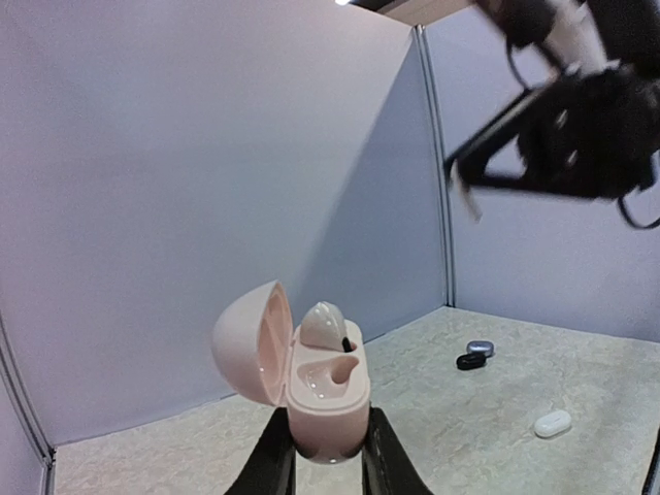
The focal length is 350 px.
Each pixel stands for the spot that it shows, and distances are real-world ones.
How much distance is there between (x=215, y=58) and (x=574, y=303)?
1.055 meters

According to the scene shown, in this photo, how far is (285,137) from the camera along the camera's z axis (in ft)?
2.482

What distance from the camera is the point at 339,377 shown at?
84mm

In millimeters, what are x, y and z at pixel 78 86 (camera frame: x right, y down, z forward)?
(-461, -292, 496)

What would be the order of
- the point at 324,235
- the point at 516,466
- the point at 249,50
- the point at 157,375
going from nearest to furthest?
the point at 516,466 < the point at 157,375 < the point at 249,50 < the point at 324,235

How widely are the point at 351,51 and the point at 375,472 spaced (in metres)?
0.969

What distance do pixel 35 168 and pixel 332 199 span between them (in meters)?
0.648

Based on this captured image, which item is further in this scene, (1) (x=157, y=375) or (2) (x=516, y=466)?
(1) (x=157, y=375)

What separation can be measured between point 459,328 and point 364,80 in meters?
0.714

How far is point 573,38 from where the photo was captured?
14.2cm

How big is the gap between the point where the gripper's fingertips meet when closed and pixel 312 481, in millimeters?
433

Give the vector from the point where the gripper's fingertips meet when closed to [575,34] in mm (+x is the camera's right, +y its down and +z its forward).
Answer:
(142, -172, 48)

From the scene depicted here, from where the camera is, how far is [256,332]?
0.080 metres

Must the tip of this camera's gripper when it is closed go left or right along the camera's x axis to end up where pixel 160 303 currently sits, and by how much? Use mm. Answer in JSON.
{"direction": "left", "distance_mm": 319}

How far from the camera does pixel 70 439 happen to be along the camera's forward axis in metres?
0.495

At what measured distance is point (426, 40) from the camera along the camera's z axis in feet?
3.286

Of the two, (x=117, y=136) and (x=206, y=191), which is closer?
(x=117, y=136)

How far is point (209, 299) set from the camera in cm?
67.5

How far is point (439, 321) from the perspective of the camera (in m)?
0.951

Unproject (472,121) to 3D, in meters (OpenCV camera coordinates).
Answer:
(0.435, -0.363, 0.944)

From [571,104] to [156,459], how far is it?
67.8 centimetres

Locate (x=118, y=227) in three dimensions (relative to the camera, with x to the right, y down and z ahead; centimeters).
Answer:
(-38.2, -2.9, 56.7)

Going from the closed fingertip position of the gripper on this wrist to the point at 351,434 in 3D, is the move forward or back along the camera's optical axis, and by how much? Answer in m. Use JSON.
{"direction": "back", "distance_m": 0.020}

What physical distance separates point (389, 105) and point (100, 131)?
74.2 cm

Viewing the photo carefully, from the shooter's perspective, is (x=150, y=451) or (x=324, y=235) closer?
(x=150, y=451)

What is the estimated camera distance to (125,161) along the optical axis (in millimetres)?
567

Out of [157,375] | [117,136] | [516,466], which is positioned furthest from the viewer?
[157,375]
